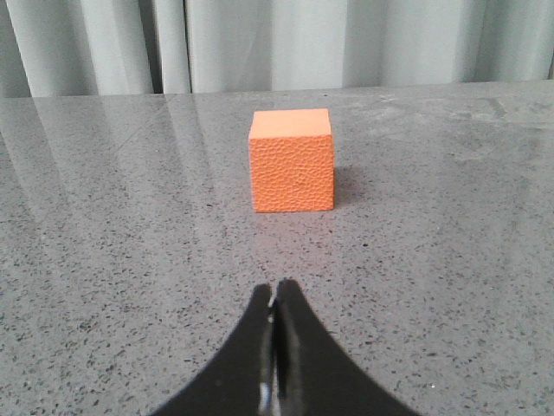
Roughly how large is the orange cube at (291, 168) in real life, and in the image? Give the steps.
Actual span ≈ 8.1 cm
Opposite edges: (289, 110), (293, 211)
Span in pixels = √((293 − 289)² + (211 − 110)²) = 101 px
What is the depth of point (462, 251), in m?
0.267
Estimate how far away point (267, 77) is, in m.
0.657
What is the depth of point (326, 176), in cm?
30.4
